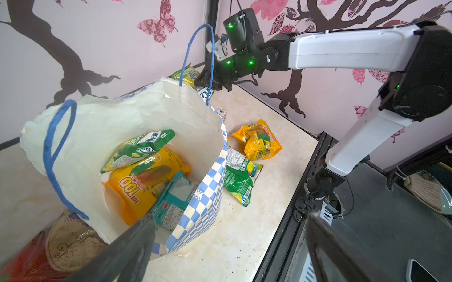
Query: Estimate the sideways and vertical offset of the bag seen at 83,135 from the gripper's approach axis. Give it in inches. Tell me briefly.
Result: You'd move 10.7 inches left and 1.9 inches down.
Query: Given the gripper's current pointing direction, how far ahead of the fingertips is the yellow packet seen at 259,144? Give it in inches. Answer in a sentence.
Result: The approach depth from the fingertips to the yellow packet seen at 259,144 is about 15.6 inches.
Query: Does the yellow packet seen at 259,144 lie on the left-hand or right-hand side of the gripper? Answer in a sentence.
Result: With respect to the fingers, the yellow packet seen at 259,144 is located on the right.
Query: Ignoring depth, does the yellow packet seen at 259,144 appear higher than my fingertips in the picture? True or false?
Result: True.
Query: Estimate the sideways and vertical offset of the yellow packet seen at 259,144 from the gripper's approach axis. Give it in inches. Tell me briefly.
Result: Shift 4.2 inches right and 6.9 inches down.
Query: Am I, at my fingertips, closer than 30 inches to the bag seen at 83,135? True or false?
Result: True
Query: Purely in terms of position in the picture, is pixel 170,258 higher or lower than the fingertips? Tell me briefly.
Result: In the picture, pixel 170,258 appears lower than the fingertips.
